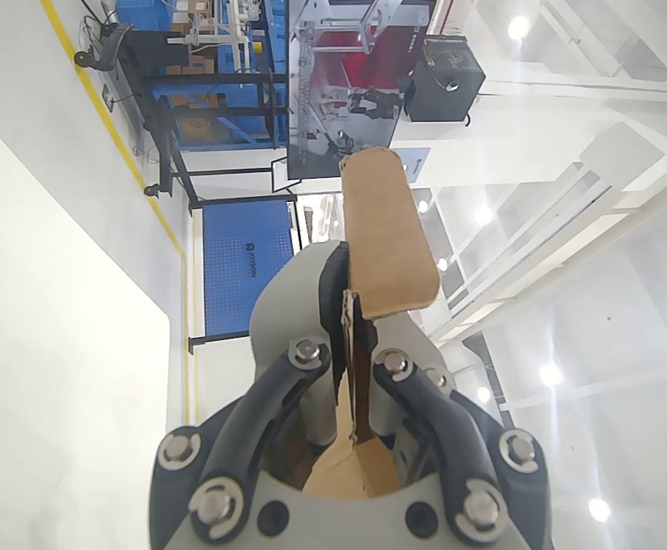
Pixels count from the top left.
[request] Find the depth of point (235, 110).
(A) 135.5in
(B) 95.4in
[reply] (B)
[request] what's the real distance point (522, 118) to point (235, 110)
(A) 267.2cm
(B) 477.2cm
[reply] (A)
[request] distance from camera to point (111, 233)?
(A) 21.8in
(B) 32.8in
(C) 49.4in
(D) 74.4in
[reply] (D)
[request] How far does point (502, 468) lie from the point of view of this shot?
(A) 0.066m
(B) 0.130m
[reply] (A)
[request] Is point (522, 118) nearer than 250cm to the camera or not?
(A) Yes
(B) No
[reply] (B)
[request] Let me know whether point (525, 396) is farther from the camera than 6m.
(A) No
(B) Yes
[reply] (A)
